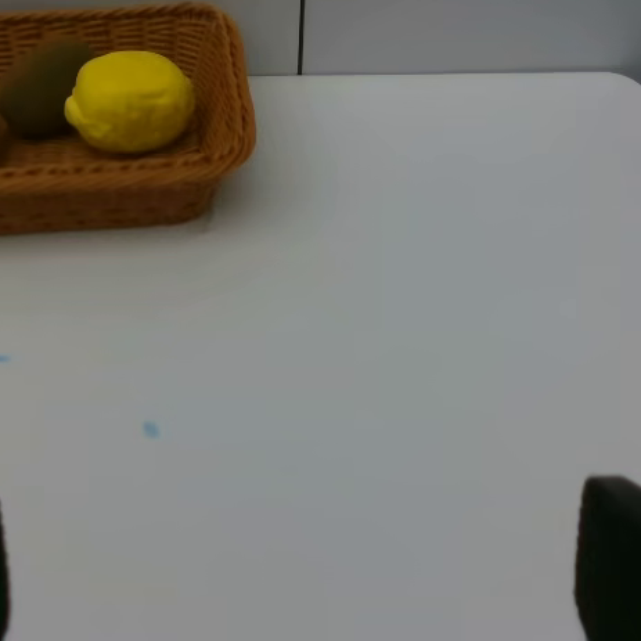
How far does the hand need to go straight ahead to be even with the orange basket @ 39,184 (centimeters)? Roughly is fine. 37 cm
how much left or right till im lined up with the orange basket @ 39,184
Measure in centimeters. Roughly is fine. left 13 cm
